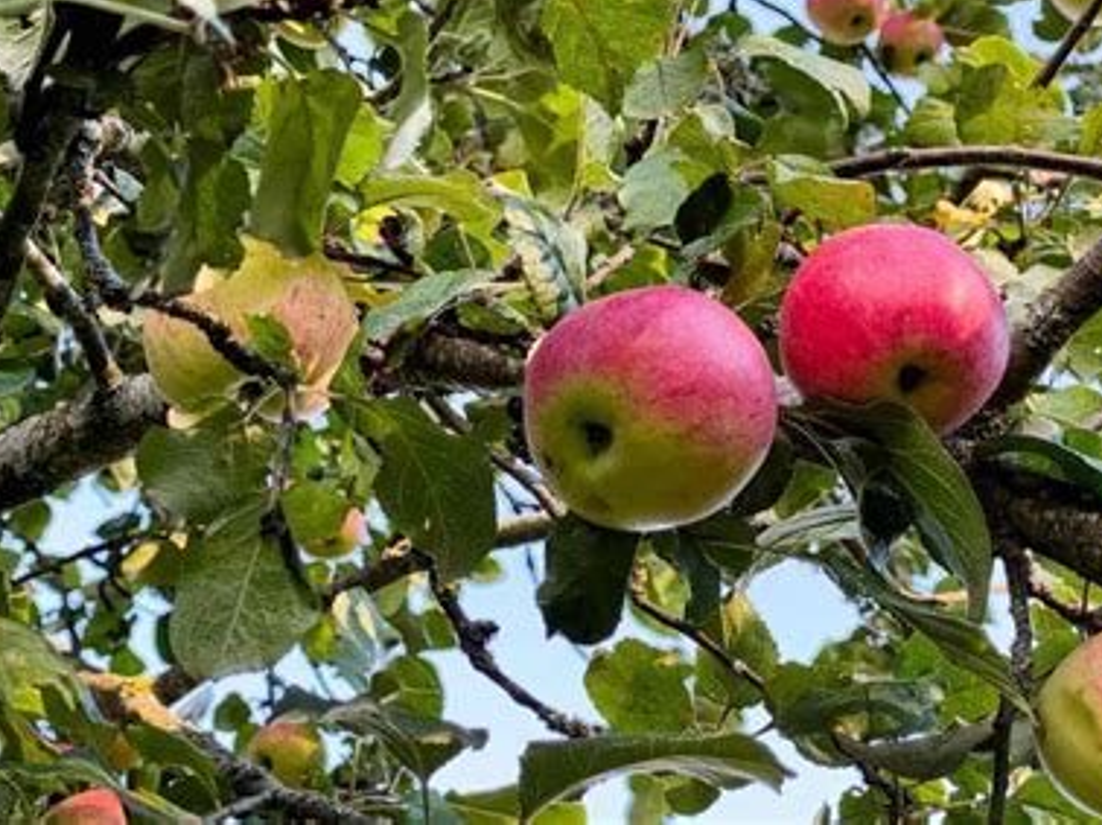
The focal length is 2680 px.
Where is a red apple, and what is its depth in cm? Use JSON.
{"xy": [648, 406], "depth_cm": 73.8}
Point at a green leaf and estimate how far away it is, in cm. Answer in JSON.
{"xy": [928, 491], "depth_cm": 73.7}
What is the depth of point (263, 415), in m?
0.797
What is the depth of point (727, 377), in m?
0.733
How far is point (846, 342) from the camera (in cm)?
76.2
